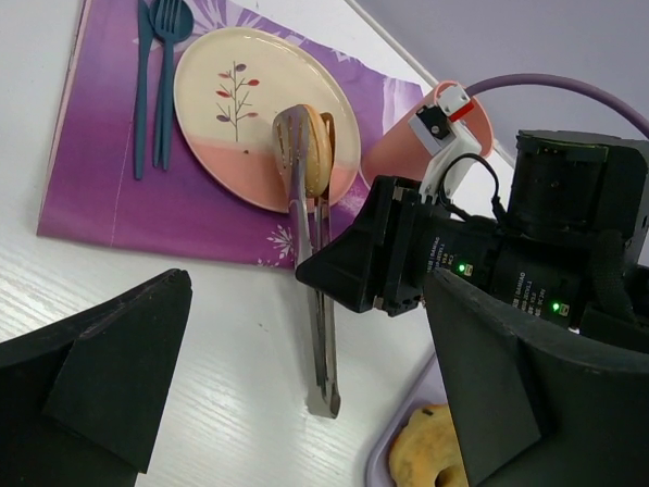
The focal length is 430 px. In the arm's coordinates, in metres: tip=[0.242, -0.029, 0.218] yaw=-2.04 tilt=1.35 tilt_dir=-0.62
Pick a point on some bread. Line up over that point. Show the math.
Bread: pixel (317, 152)
Where the gripper would land: (157, 352)
Offset right in the image ≈ 0.085 m
Offset up in the image ≈ 0.157 m
Image right, in the arm's axes = (cos(yaw), sin(yaw)) = (cos(-2.04), sin(-2.04)) = (-0.452, -0.892)
Image up, in the arm's axes = (-sin(yaw), cos(yaw)) = (0.892, -0.452)
Move = offset right · image right + offset up · image up = 0.085 · (-0.452, -0.892) + 0.157 · (0.892, -0.452) = (0.102, -0.147) m
Goal = tip + move = (0.242, -0.029) + (0.102, -0.147) = (0.344, -0.176) m
Length of the move = √(0.102² + (-0.147)²) = 0.179 m
Lined up already (within 0.02 m)? 0.179 ≥ 0.02, so no
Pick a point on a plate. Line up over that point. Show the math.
Plate: pixel (223, 107)
Where the gripper would land: (157, 352)
Offset right in the image ≈ 0.023 m
Offset up in the image ≈ 0.226 m
Image right, in the arm's axes = (cos(yaw), sin(yaw)) = (cos(-2.04), sin(-2.04)) = (-0.452, -0.892)
Image up, in the arm's axes = (-sin(yaw), cos(yaw)) = (0.892, -0.452)
Move = offset right · image right + offset up · image up = 0.023 · (-0.452, -0.892) + 0.226 · (0.892, -0.452) = (0.191, -0.123) m
Goal = tip + move = (0.242, -0.029) + (0.191, -0.123) = (0.433, -0.152) m
Length of the move = √(0.191² + (-0.123)²) = 0.227 m
Lined up already (within 0.02 m)? 0.227 ≥ 0.02, so no
